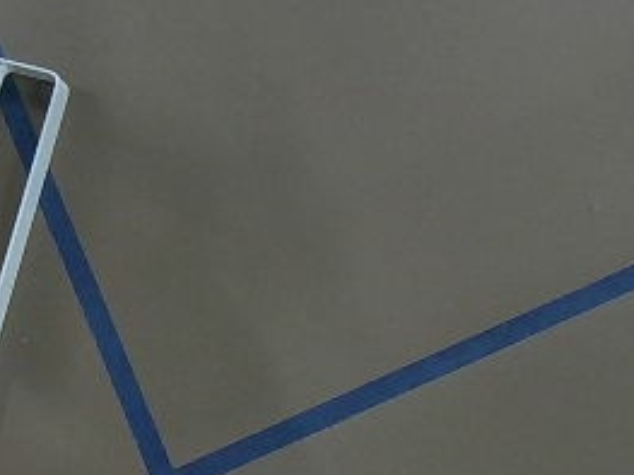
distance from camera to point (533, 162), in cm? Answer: 46.6 cm, roughly.
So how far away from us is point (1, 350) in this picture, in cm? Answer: I'd say 47.2 cm.
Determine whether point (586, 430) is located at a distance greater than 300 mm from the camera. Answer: yes
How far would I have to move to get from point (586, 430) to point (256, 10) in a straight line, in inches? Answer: Looks like 8.9 in.
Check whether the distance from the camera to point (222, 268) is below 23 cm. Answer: no
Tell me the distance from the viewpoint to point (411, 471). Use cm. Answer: Somewhere near 44.7 cm.
